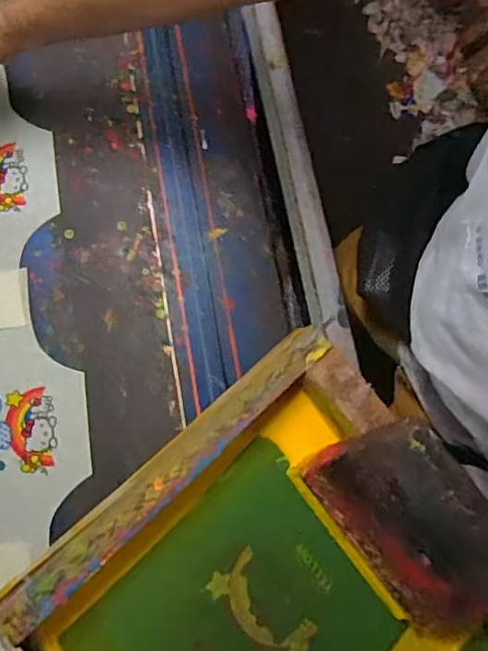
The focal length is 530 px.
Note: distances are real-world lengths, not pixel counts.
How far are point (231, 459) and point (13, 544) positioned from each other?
26.8cm

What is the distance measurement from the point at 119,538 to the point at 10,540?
251mm

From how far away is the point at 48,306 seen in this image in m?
0.535

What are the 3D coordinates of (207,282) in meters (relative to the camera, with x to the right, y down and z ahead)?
(-0.044, -0.054, 0.559)

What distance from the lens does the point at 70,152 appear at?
54.3cm

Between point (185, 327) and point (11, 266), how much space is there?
19.6 centimetres

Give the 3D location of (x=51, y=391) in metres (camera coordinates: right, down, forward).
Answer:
(-0.199, 0.059, 0.531)

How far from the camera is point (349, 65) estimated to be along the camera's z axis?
1450 millimetres

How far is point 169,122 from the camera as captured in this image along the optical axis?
1.842ft

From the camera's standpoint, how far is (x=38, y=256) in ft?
1.752

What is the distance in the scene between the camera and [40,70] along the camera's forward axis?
53.9 centimetres

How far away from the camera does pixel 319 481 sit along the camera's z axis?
0.379m

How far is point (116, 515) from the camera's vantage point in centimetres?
33.4

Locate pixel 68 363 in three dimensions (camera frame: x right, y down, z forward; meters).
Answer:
(-0.184, 0.031, 0.535)

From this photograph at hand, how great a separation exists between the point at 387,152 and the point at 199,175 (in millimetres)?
1191

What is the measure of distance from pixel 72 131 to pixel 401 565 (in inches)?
19.44

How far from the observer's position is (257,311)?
567 millimetres
